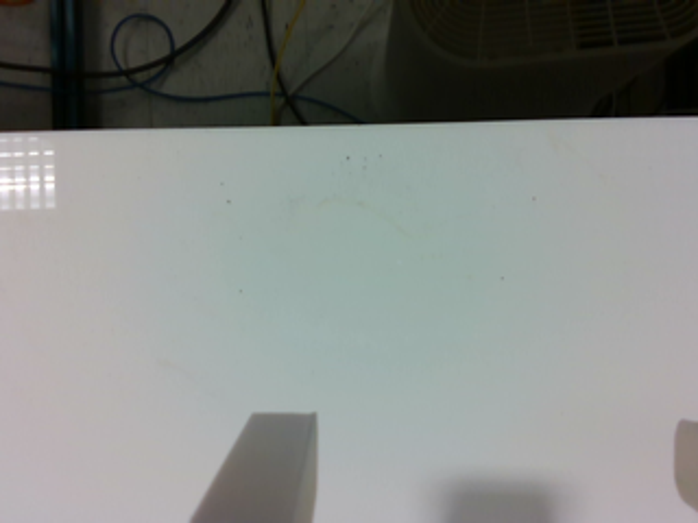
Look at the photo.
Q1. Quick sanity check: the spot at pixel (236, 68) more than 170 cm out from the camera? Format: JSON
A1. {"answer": false}

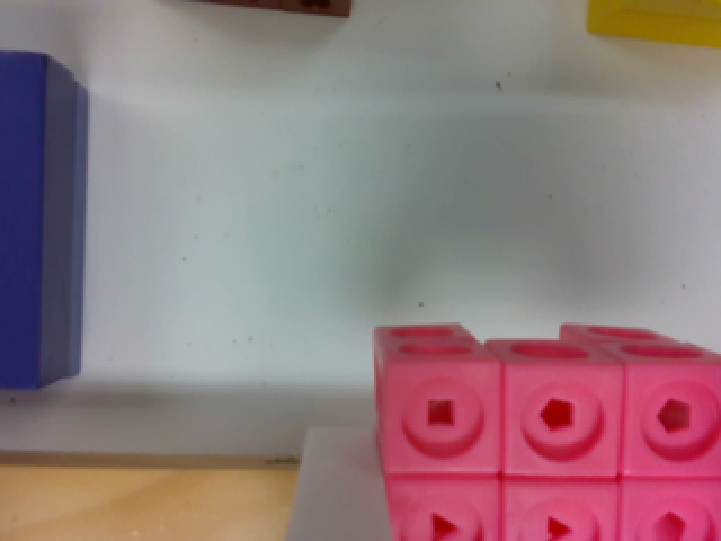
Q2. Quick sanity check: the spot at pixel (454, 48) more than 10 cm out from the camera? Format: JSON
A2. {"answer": true}

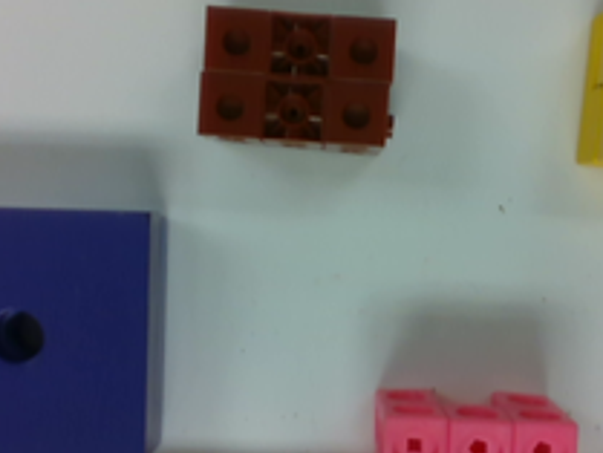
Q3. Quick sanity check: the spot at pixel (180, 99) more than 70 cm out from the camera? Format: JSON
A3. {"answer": false}

